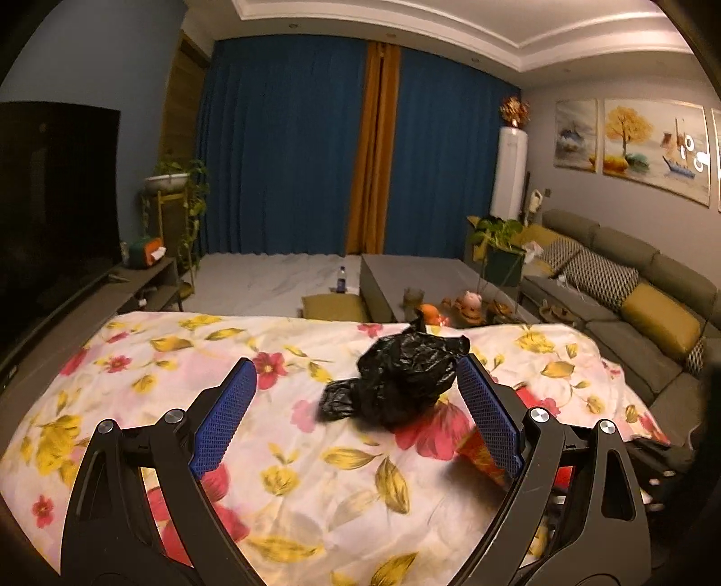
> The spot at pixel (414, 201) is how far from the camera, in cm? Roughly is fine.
approx. 274 cm
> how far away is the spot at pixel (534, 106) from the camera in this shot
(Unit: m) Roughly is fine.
approx. 2.22 m
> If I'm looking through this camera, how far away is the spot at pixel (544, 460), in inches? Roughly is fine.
approx. 2 in
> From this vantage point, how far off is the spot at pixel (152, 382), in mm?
approx. 179 mm
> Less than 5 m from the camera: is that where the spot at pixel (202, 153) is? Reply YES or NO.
YES
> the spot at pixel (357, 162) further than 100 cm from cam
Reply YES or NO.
YES
